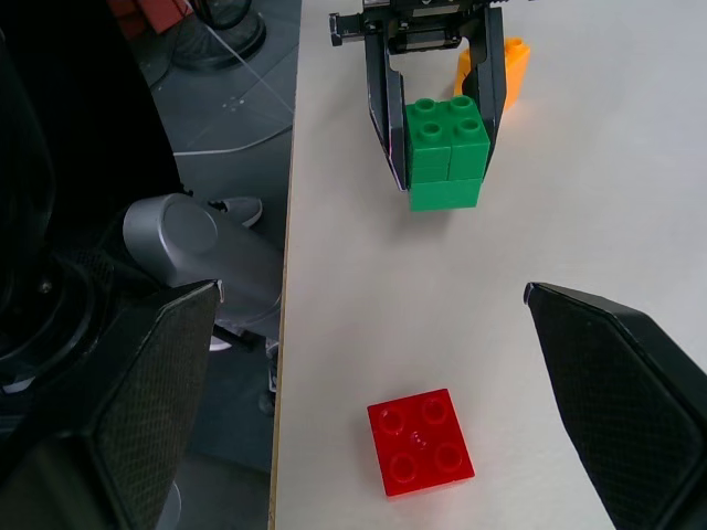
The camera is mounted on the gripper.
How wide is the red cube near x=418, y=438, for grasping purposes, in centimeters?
About 3.0 cm
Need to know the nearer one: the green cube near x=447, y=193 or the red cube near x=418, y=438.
The red cube
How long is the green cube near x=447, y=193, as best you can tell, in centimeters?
About 3.0 cm
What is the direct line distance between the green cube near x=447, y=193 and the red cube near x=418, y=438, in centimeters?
About 10.5 cm
